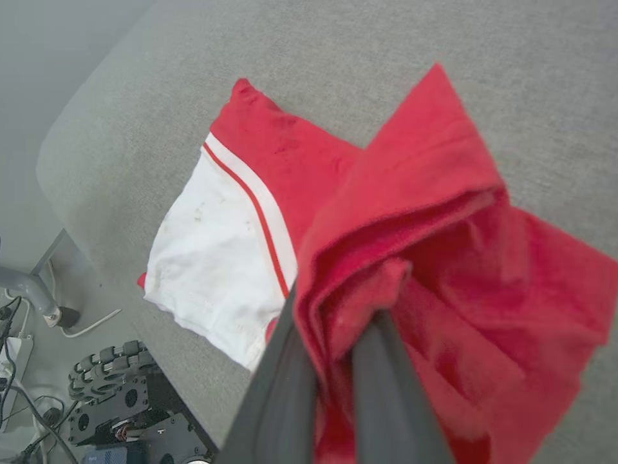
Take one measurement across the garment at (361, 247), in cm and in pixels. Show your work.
Physical size ≈ 27.1 cm
Endpoints: (220, 112), (551, 428)
Apparent size = sqrt((551 - 220)^2 + (428 - 112)^2) = 458 px
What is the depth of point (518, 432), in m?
0.126
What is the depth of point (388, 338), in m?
0.068
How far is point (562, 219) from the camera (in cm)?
15.5
